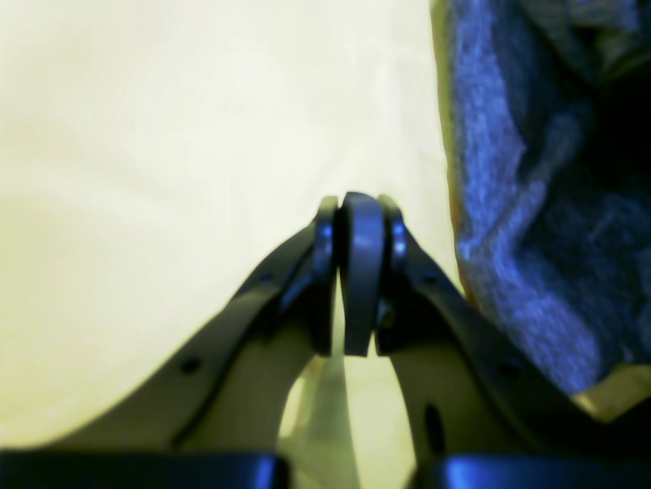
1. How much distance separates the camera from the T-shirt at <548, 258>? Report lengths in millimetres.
150 millimetres
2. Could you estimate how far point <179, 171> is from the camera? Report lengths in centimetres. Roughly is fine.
13 centimetres
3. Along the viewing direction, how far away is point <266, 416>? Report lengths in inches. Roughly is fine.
3 inches
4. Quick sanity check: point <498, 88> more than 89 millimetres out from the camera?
yes
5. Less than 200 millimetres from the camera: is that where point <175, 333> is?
yes
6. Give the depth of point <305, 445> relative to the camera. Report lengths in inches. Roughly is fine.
5 inches
